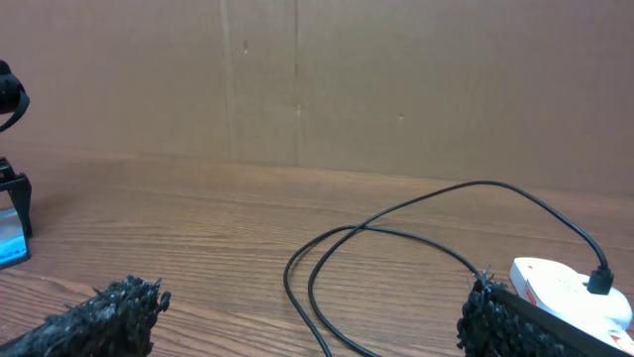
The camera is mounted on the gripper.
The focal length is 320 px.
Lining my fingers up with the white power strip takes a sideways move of 212 mm right.
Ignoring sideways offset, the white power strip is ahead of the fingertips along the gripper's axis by 152 mm.
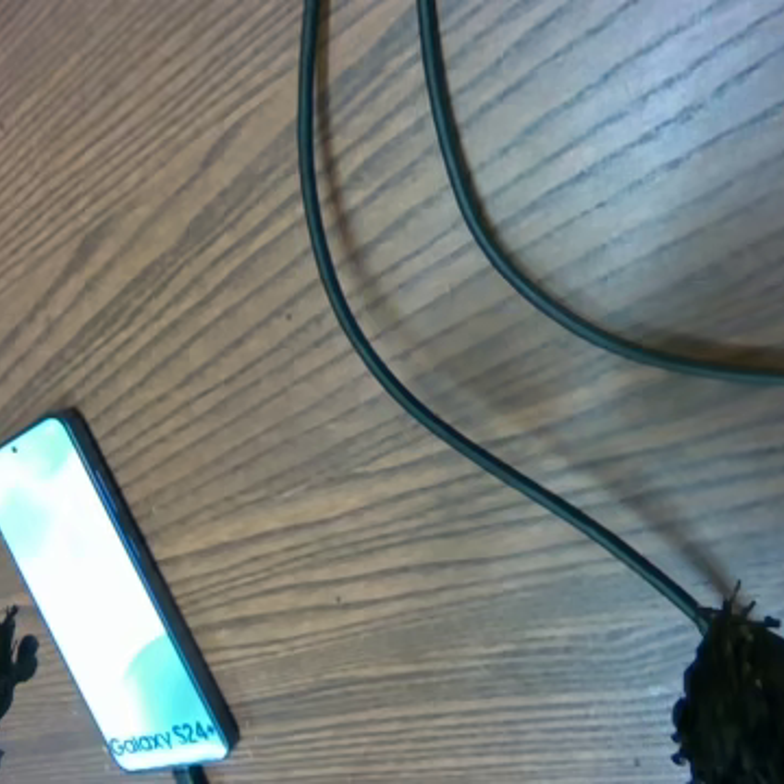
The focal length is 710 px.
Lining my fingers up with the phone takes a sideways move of 133 mm left.
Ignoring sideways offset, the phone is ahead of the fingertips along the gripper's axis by 182 mm.
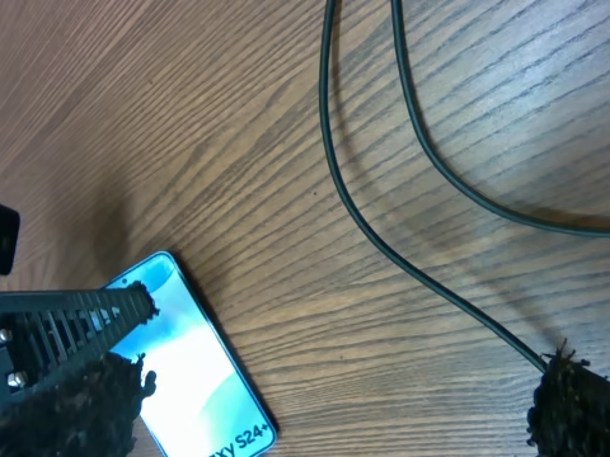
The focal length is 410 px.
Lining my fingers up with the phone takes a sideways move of 103 mm left.
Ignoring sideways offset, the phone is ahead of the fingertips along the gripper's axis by 149 mm.
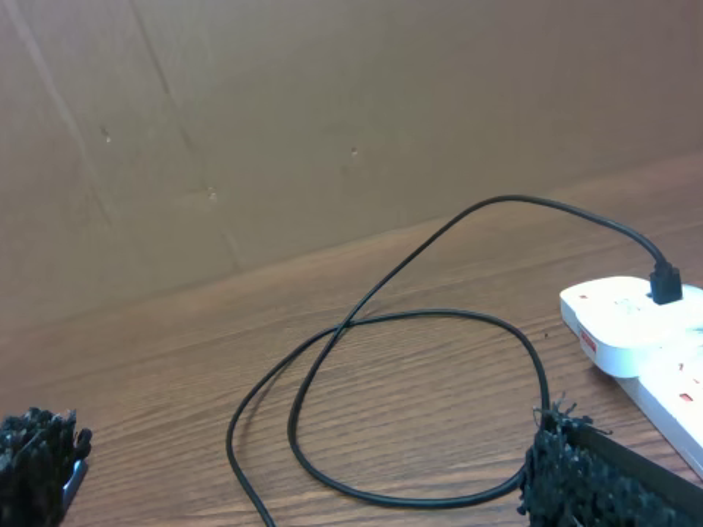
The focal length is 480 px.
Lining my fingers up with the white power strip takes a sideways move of 215 mm right.
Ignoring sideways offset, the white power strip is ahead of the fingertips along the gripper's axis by 137 mm.
